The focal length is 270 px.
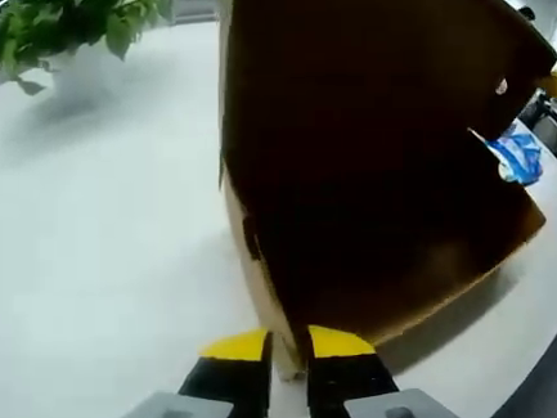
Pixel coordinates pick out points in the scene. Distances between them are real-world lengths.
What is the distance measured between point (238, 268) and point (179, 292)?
0.184 feet

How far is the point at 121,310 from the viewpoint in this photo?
193mm

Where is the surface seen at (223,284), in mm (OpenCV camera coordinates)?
(-47, 64, 220)

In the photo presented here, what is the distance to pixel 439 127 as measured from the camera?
0.770 feet

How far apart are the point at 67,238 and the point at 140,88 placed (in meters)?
0.341

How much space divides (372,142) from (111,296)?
0.269m

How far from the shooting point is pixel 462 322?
0.204 meters

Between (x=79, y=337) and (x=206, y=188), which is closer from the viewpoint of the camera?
(x=79, y=337)

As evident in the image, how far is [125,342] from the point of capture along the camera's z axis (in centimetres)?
17.6

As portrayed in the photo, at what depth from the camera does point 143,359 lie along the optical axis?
0.170 metres

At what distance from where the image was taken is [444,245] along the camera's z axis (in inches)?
9.88

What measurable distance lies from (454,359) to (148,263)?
294mm

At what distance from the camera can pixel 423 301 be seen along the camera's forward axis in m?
0.214

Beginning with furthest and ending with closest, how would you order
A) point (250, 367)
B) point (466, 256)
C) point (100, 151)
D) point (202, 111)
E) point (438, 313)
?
point (202, 111), point (100, 151), point (466, 256), point (438, 313), point (250, 367)

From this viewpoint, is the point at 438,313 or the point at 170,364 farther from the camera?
the point at 438,313

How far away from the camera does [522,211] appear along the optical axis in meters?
0.202

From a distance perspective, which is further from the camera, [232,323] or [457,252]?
[457,252]

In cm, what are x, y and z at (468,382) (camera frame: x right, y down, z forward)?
(17.2, 15.9, 16.3)

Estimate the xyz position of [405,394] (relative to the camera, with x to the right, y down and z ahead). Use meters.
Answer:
(0.034, 0.051, 0.055)

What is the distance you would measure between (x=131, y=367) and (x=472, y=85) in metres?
0.394

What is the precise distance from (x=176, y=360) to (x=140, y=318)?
4.7 cm

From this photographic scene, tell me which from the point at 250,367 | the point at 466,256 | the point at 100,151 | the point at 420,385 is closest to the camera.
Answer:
the point at 250,367

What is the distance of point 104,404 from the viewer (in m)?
0.138
